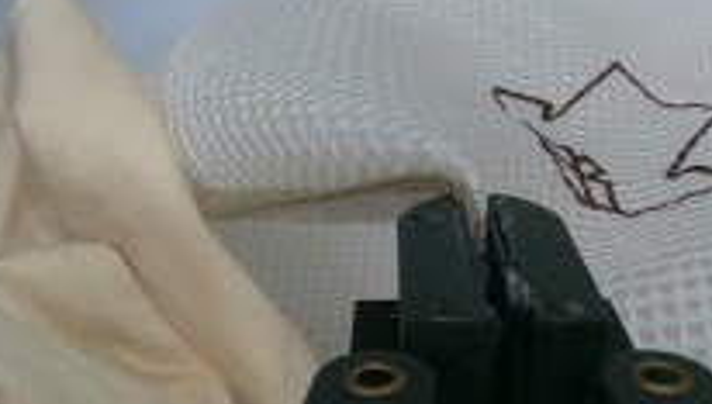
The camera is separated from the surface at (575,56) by 25.2 cm.
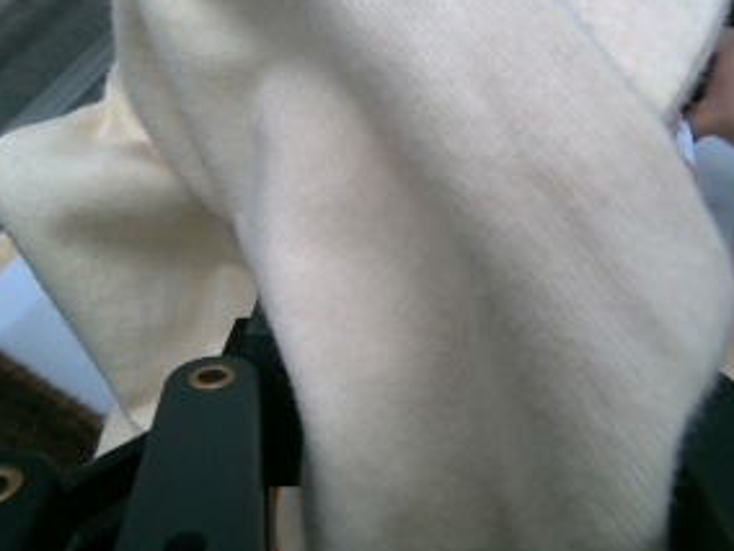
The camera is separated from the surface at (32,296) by 41.9 cm.
